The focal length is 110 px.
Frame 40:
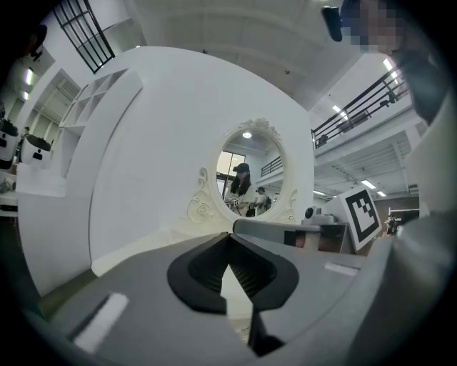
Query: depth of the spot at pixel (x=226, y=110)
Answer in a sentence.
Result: The camera depth at the spot at pixel (x=226, y=110) is 72.9cm.
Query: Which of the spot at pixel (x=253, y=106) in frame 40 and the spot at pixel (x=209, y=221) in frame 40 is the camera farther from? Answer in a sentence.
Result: Between the spot at pixel (x=209, y=221) in frame 40 and the spot at pixel (x=253, y=106) in frame 40, the one that lies farther from the camera is the spot at pixel (x=253, y=106) in frame 40.
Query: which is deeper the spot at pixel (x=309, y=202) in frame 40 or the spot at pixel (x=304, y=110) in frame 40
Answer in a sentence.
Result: Comparing the spot at pixel (x=309, y=202) in frame 40 with the spot at pixel (x=304, y=110) in frame 40, the object at greater depth is the spot at pixel (x=304, y=110) in frame 40.
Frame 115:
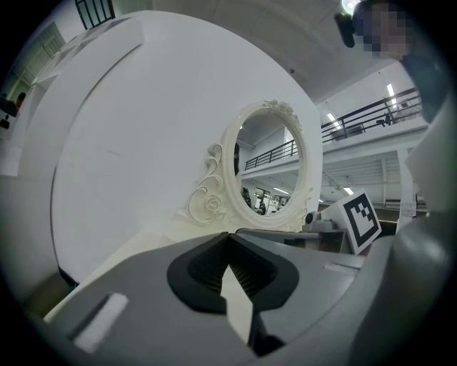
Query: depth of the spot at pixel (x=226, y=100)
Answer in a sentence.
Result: Judging by eye, the spot at pixel (x=226, y=100) is 47.9cm from the camera.
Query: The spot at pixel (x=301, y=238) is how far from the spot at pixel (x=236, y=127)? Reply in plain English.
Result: Straight-line distance, the spot at pixel (x=236, y=127) to the spot at pixel (x=301, y=238): 45.5cm.
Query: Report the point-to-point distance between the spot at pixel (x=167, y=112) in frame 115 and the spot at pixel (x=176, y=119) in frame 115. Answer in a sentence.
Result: The segment joining the spot at pixel (x=167, y=112) in frame 115 and the spot at pixel (x=176, y=119) in frame 115 has a length of 5.8cm.
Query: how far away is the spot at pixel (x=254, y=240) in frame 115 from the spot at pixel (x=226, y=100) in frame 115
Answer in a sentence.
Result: Going straight from the spot at pixel (x=226, y=100) in frame 115 to the spot at pixel (x=254, y=240) in frame 115 covers 61.5cm.
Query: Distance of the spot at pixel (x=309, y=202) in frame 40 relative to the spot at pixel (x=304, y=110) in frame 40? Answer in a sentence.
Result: The distance from the spot at pixel (x=304, y=110) in frame 40 to the spot at pixel (x=309, y=202) in frame 40 is 94.6cm.
